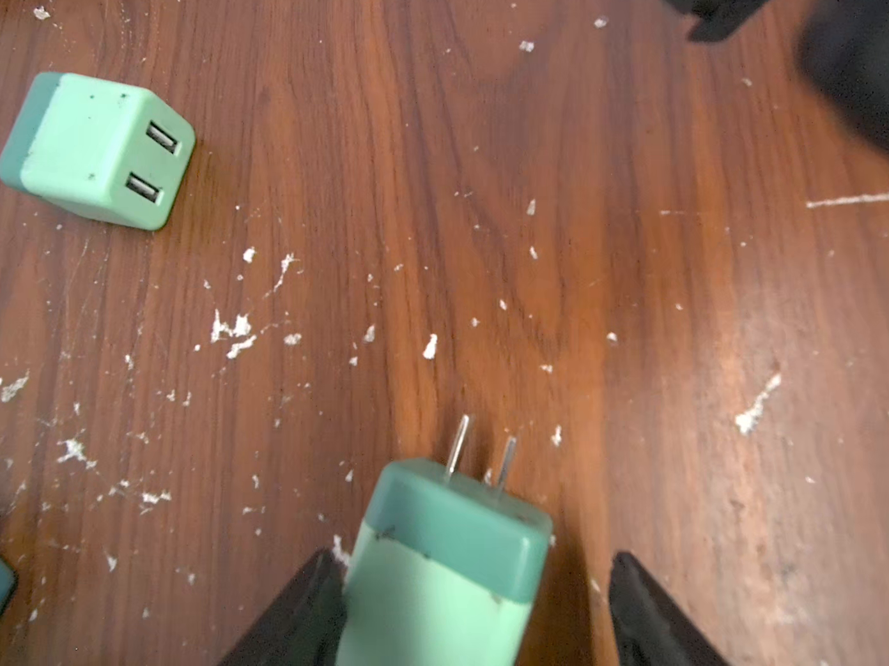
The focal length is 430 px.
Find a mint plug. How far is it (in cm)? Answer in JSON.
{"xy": [444, 564], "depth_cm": 9.2}
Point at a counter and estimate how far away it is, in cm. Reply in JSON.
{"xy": [517, 164], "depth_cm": 13.8}
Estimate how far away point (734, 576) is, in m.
0.106
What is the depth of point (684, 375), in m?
0.117
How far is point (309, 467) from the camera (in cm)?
12.9
